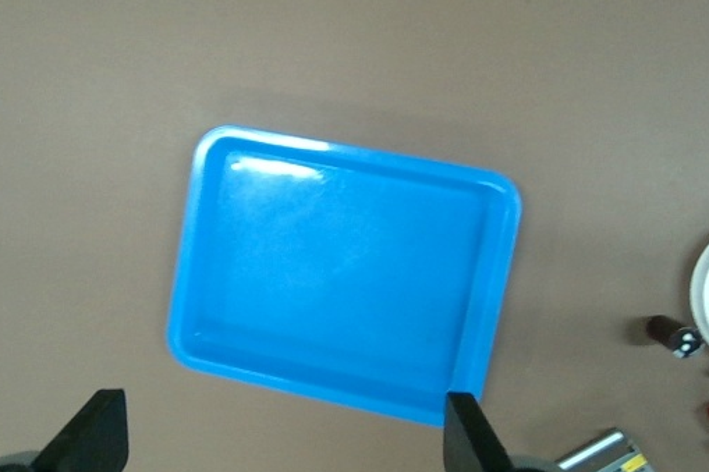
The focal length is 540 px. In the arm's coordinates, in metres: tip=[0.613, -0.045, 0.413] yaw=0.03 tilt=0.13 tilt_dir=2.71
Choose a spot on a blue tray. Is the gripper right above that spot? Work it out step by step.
Blue tray: at (340, 274)
Spot straight below the gripper: (356, 263)
Offset right in the image: about -0.016 m
Offset up in the image: about -0.013 m
Image right, in the arm's axes = (cos(yaw), sin(yaw)) = (cos(0.03), sin(0.03)) = (1.000, 0.030)
Image up, in the arm's axes = (-sin(yaw), cos(yaw)) = (-0.030, 1.000)
Move = offset right * image right + offset up * image up = -0.016 * (1.000, 0.030) + (-0.013) * (-0.030, 1.000) = (-0.016, -0.013) m
New position = tip + move = (0.613, -0.045) + (-0.016, -0.013) = (0.597, -0.058) m
Length of the move = sqrt((-0.016)^2 + (-0.013)^2) = 0.021 m
Lined up (within 0.02 m)? 0.021 >= 0.02, so no
